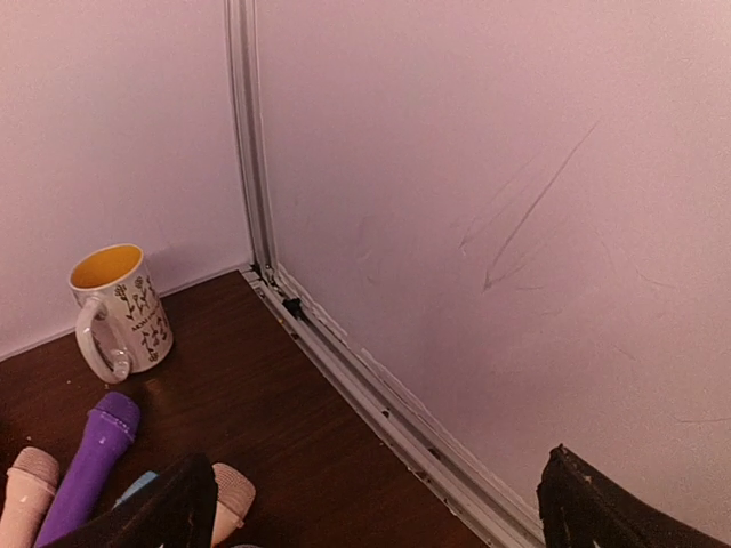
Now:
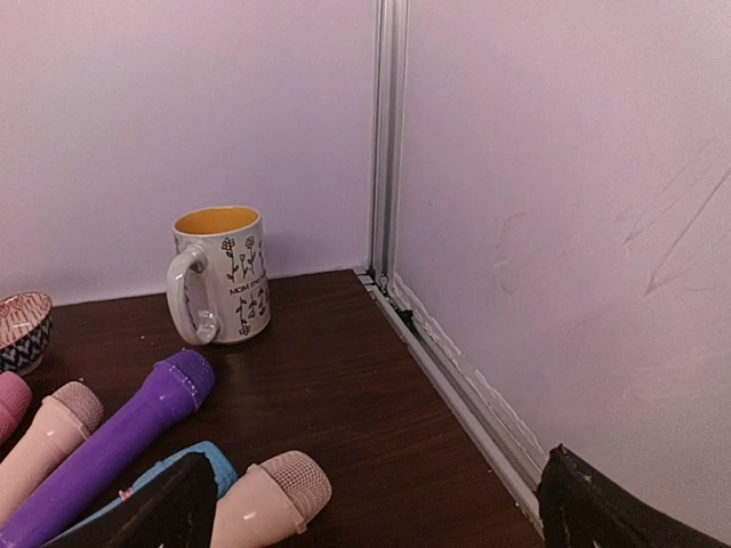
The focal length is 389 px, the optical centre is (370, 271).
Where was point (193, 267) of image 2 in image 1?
[96, 317]
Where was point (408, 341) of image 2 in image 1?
[297, 333]
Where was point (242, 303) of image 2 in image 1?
[145, 335]
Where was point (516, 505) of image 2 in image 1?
[409, 469]
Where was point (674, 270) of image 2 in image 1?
[505, 270]
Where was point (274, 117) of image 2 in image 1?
[139, 142]
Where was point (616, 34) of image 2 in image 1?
[442, 53]
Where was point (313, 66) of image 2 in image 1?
[169, 85]
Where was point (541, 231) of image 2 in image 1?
[391, 232]
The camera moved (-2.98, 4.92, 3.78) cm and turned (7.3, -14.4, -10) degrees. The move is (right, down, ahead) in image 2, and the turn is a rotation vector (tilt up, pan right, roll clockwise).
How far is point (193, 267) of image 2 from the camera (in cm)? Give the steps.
Same point in image 1: (96, 317)
Lens distortion: too large to triangulate
Estimated depth ≈ 31.1 cm
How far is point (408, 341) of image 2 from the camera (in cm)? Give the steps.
Same point in image 1: (297, 333)
Lens distortion: small
With the camera's turn undone = (297, 333) rotated by (-7.3, 14.4, 10) degrees = (381, 378)
Parallax in y = 378 - 341 = 37 px
Pixels from centre = 378 - 271 = 107 px
Depth = (focal length × move down - pixels from centre × move ahead) / parallax = (389 × 4.92 - 107 × 3.78) / 37 = (1913.88 - 404.46) / 37 = 1509.42 / 37 = 40.8 cm
